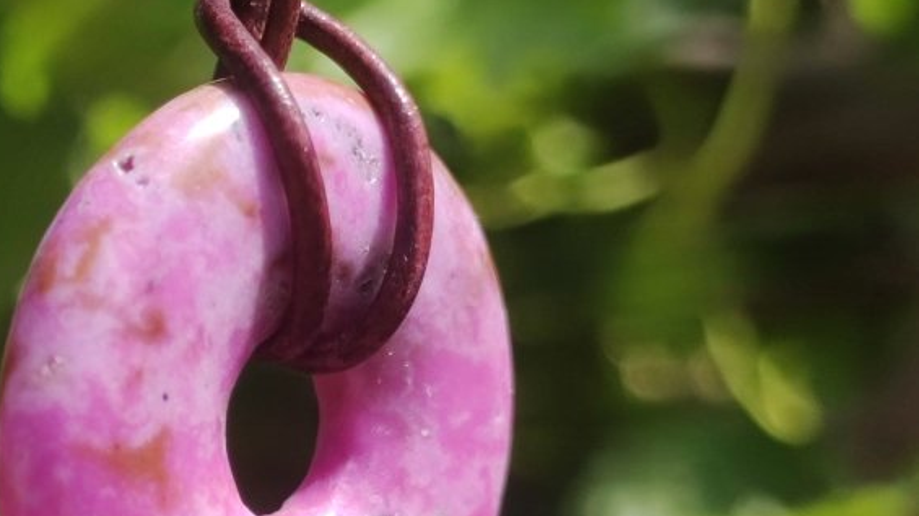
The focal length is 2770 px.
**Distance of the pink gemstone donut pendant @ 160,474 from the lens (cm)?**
about 11.7 centimeters

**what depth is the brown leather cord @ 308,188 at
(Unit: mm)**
about 119 millimeters

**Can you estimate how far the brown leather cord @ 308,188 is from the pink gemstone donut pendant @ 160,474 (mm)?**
about 14 millimeters

